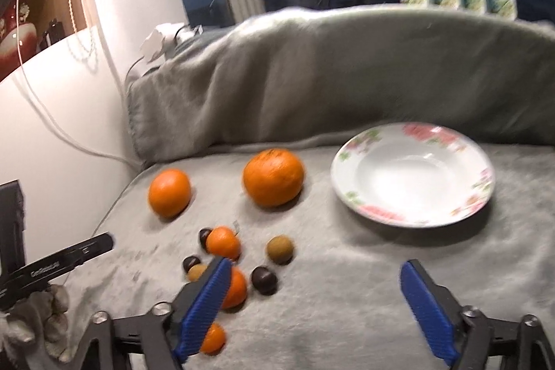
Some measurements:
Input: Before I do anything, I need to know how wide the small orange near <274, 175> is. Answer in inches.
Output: 2.7
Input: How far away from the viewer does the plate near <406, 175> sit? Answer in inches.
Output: 10.5
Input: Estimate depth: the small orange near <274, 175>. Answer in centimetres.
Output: 25.0
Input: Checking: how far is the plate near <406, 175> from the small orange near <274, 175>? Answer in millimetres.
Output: 151
